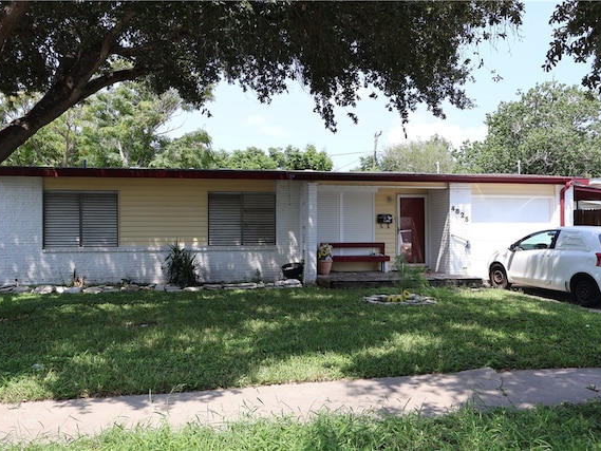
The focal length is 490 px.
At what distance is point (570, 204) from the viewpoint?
14722 millimetres

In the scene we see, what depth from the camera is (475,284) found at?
41.7ft

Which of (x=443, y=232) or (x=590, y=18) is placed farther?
(x=443, y=232)

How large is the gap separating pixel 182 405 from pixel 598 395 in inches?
156

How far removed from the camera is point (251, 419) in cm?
407

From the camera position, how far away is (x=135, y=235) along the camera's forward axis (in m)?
12.7

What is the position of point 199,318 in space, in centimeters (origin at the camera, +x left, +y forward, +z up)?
(168, 812, -154)

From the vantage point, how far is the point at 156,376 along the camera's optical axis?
16.6ft

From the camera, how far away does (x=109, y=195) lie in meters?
12.6

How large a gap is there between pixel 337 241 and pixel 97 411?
1024 centimetres

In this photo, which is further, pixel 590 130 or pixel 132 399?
pixel 590 130

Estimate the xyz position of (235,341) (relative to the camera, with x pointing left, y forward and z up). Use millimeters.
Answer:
(875, 6550, -1551)

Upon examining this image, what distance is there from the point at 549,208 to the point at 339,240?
656 cm

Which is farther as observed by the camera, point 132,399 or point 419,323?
point 419,323

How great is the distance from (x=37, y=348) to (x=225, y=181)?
299 inches

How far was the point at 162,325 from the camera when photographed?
754 centimetres

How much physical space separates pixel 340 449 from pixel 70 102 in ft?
24.0

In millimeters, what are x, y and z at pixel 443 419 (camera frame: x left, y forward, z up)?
(-1183, 4111, -1614)

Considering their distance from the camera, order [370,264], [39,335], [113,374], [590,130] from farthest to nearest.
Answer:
[590,130]
[370,264]
[39,335]
[113,374]

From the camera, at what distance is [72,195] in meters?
12.3

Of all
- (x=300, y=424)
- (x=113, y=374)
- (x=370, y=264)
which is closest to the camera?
(x=300, y=424)

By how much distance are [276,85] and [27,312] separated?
6.65 metres

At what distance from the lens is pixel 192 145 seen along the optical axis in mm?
29249
